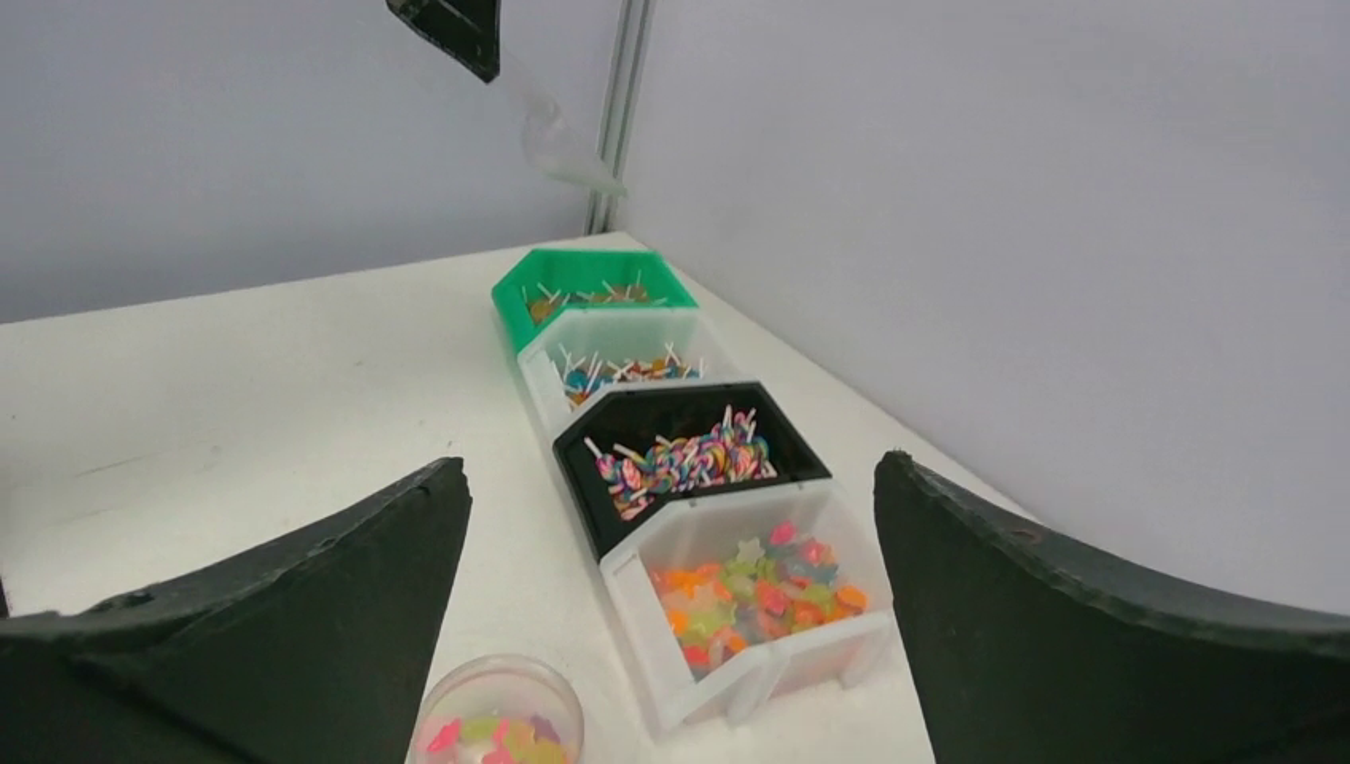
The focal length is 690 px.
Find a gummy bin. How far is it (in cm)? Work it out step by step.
Location: (621, 335)
Edge pixels: (526, 385), (713, 328)
Apparent size = √((713 − 526)² + (385 − 328)²) = 195 px
Physical size ≈ 18.9 cm
Depth = focal length × physical size / apparent size = 690 × 18.9 / 195 = 66.9 cm
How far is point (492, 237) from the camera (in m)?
0.92
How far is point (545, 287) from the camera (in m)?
0.73
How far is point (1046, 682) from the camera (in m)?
0.08
